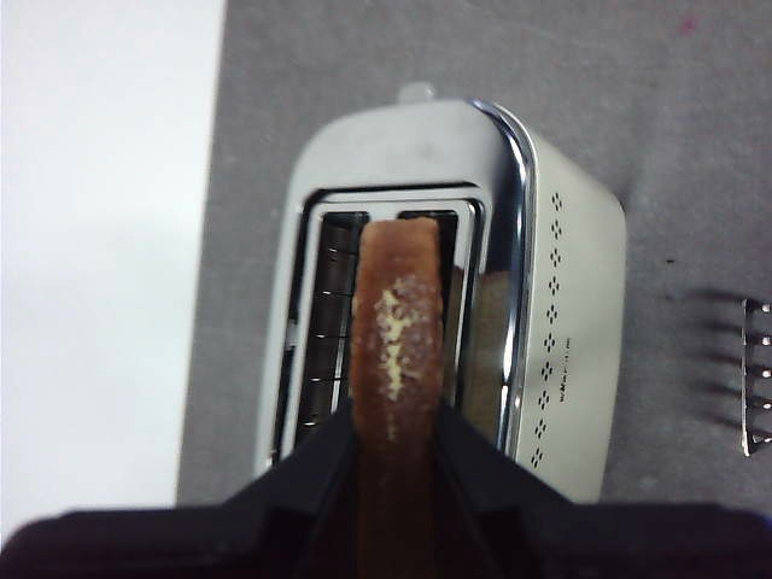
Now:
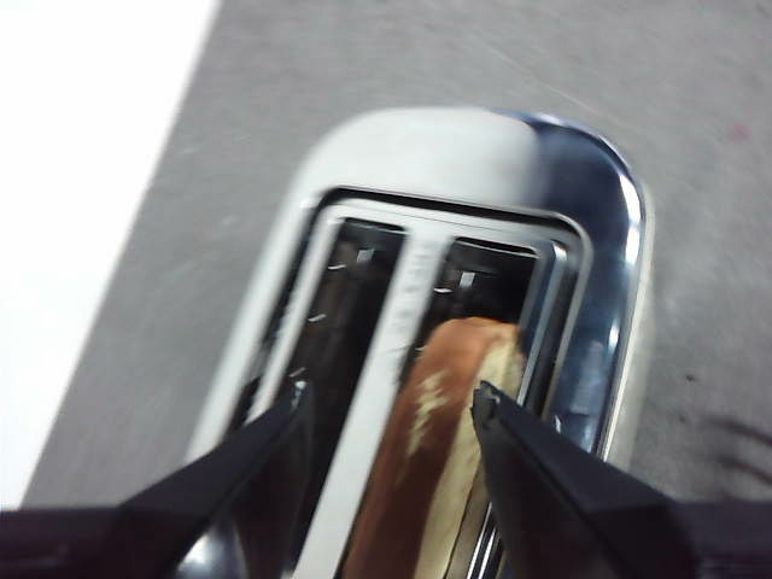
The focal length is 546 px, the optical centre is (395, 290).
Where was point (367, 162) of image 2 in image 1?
[332, 164]
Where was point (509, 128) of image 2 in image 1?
[425, 117]
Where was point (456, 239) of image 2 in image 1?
[401, 213]
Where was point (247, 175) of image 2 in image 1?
[281, 170]
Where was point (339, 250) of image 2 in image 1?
[335, 233]
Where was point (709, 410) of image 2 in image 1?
[690, 287]
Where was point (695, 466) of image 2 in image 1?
[684, 337]
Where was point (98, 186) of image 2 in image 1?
[170, 210]
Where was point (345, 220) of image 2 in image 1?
[325, 215]
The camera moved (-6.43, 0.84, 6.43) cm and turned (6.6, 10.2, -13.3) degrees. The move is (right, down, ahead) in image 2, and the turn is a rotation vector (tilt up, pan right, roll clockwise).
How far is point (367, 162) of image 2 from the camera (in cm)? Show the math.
In image 1: (332, 164)
Lens distortion: small
Corrected for the turn = (332, 164) rotated by (-6.6, -10.2, 13.3) degrees = (258, 203)
Parallax in x = 258 − 367 = -109 px
Pixels from centre = 258 − 395 = -137 px
Depth = (focal length × move right − pixels from centre × move ahead) / parallax = (546 × (-6.43) − (-137) × 6.43) / (-109) = (-3510.78 − (-880.91)) / (-109) = -2629.87 / (-109) = 24.1 cm
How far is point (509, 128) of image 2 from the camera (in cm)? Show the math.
In image 1: (425, 117)
Lens distortion: small
Corrected for the turn = (425, 117) rotated by (-6.6, -10.2, 13.3) degrees = (360, 184)
Parallax in x = 360 − 509 = -149 px
Pixels from centre = 360 − 395 = -35 px
Depth = (focal length × move right − pixels from centre × move ahead) / parallax = (546 × (-6.43) − (-35) × 6.43) / (-149) = (-3510.78 − (-225.05)) / (-149) = -3285.73 / (-149) = 22.1 cm
